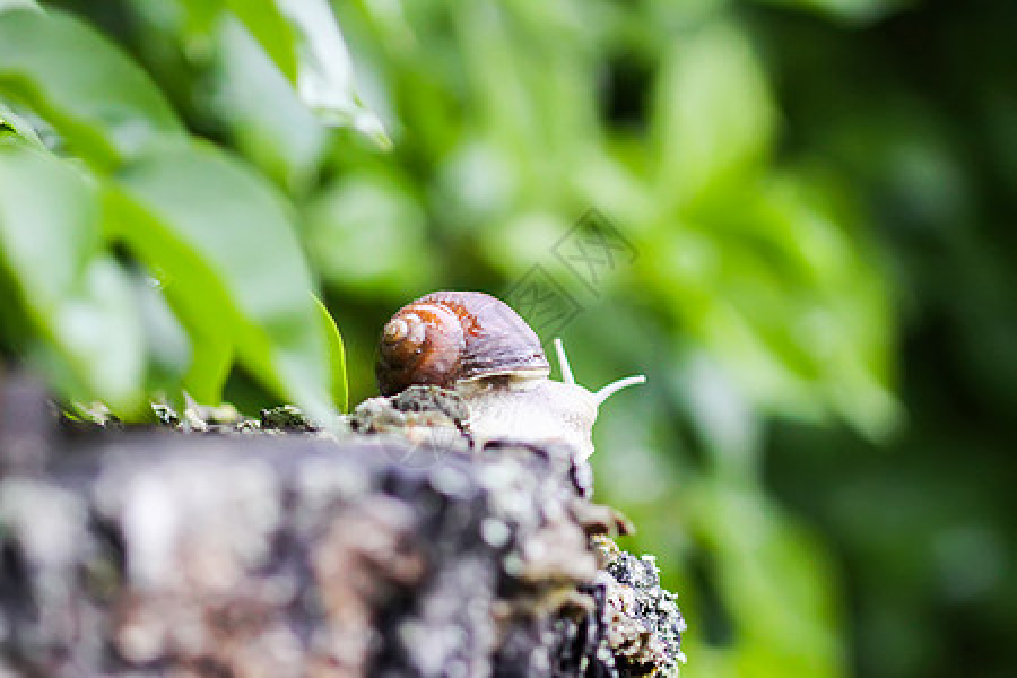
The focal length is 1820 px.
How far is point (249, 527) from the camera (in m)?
0.275
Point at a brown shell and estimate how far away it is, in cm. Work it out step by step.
Location: (455, 342)
Endpoints: (378, 351), (536, 335)
Size in pixels = sqrt((536 - 378)**2 + (351 - 335)**2) = 159 px
Real size ~ 3.5 cm
Distance = focal length * real size / size in pixels = 1820 * 3.5 / 159 = 40.1 cm
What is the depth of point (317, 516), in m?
0.280
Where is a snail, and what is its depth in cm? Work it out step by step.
Location: (489, 369)
Endpoints: (389, 322), (595, 419)
Size in pixels = sqrt((595 - 389)**2 + (419 - 322)**2) = 228 px
Real size ~ 5.1 cm
Distance = focal length * real size / size in pixels = 1820 * 5.1 / 228 = 40.7 cm
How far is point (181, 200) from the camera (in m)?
0.291
